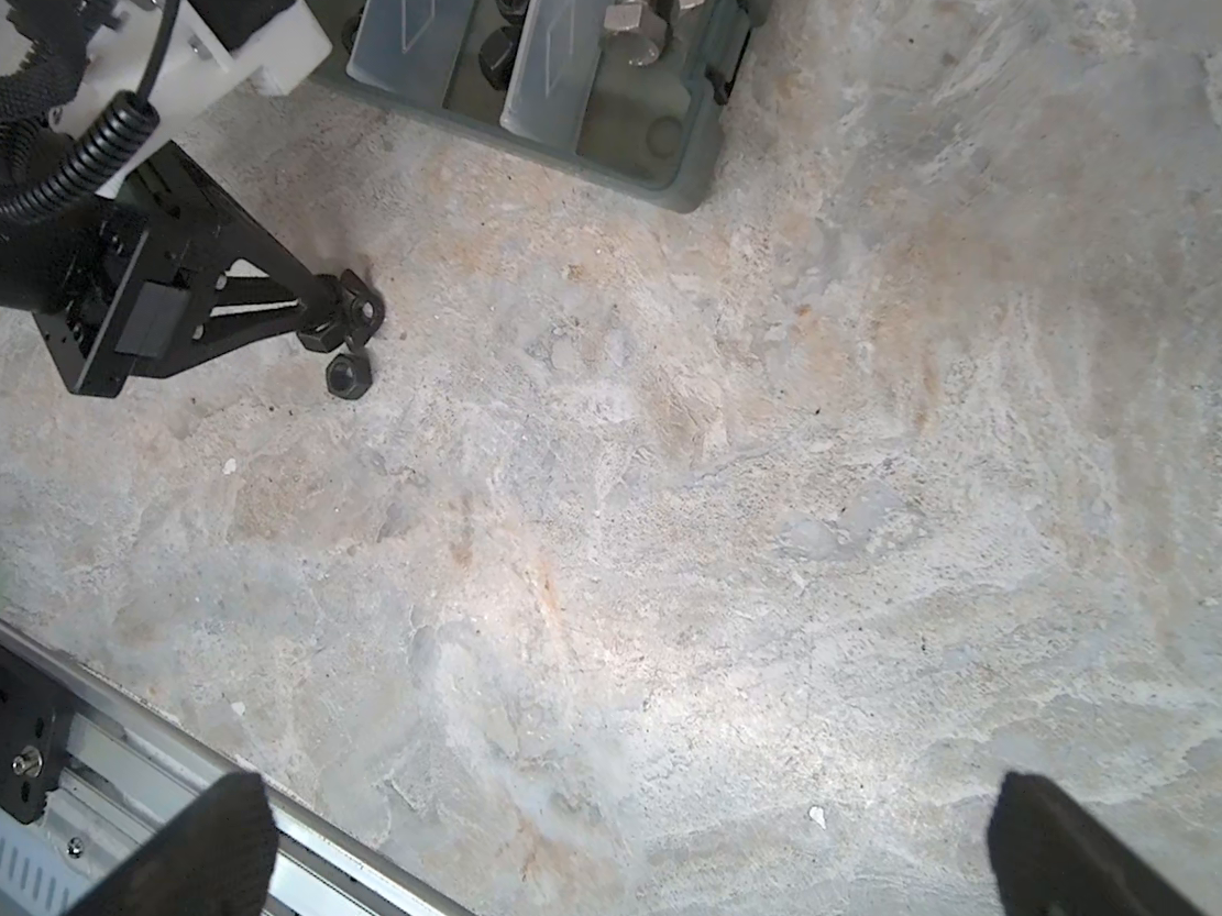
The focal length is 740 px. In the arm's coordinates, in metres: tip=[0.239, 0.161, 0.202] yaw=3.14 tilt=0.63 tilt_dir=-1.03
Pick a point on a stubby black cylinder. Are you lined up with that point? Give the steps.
Stubby black cylinder: pixel (358, 308)
Going straight down, the gripper lands at: (803, 572)
Gap right in the image ≈ -0.196 m
Gap up in the image ≈ 0.105 m
Image right, in the arm's axes = (cos(yaw), sin(yaw)) = (cos(3.14), sin(3.14)) = (-1.000, 0.002)
Image up, in the arm's axes = (-sin(yaw), cos(yaw)) = (-0.002, -1.000)
Move = gap right × image right + gap up × image up = -0.196 × (-1.000, 0.002) + 0.105 × (-0.002, -1.000) = (0.196, -0.105) m
New position = tip + move = (0.239, 0.161) + (0.196, -0.105) = (0.435, 0.056) m
Length of the move = √(0.196² + (-0.105)²) = 0.222 m
Lined up (within 0.02 m)? 0.222 ≥ 0.02, so no
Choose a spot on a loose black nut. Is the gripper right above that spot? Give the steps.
Loose black nut: pixel (347, 374)
Going straight down, the gripper lands at: (803, 572)
Gap right in the image ≈ -0.203 m
Gap up in the image ≈ 0.077 m
Image right, in the arm's axes = (cos(yaw), sin(yaw)) = (cos(3.14), sin(3.14)) = (-1.000, 0.002)
Image up, in the arm's axes = (-sin(yaw), cos(yaw)) = (-0.002, -1.000)
Move = gap right × image right + gap up × image up = -0.203 × (-1.000, 0.002) + 0.077 × (-0.002, -1.000) = (0.203, -0.077) m
New position = tip + move = (0.239, 0.161) + (0.203, -0.077) = (0.442, 0.084) m
Length of the move = √(0.203² + (-0.077)²) = 0.217 m
Lined up (within 0.02 m)? 0.217 ≥ 0.02, so no
